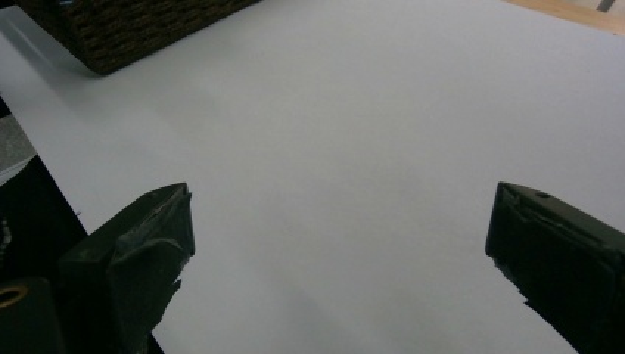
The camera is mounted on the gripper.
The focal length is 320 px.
<question>Let me know the depth of the spot at pixel (x=411, y=31). Reply in plain English.</question>
<answer>The distance between the lens and the spot at pixel (x=411, y=31) is 35.9 cm.</answer>
<question>Depth to the spot at pixel (x=544, y=43), please. Reply in plain English.</question>
<answer>The image puts the spot at pixel (x=544, y=43) at a depth of 33.6 cm.</answer>
<question>How far is the spot at pixel (x=317, y=24) from where the picture was taken? Reply in plain English.</question>
<answer>The distance between the lens and the spot at pixel (x=317, y=24) is 37.7 cm.</answer>
<question>So how far away from us is the spot at pixel (x=519, y=134) in this picture? Reply in plain English.</question>
<answer>The depth of the spot at pixel (x=519, y=134) is 25.7 cm.</answer>
<question>How far into the scene is the spot at pixel (x=68, y=217), counting from the camera? Reply in plain English.</question>
<answer>The depth at the spot at pixel (x=68, y=217) is 22.7 cm.</answer>
<question>Please verify whether the lens is less than 10 cm from the spot at pixel (x=469, y=219). (Y/N)</question>
<answer>N</answer>
<question>Looking at this photo, what's the depth of the spot at pixel (x=600, y=170)? Reply in plain English.</question>
<answer>The camera sees the spot at pixel (x=600, y=170) at a depth of 23.2 cm.</answer>
